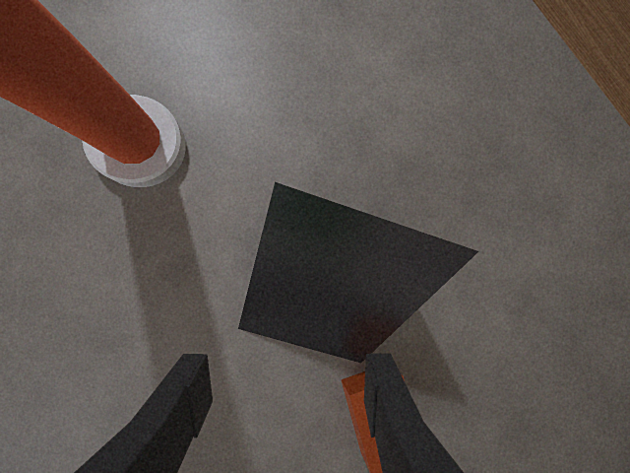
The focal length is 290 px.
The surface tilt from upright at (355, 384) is 0°.
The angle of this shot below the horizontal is 81°.
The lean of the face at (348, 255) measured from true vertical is 41°.
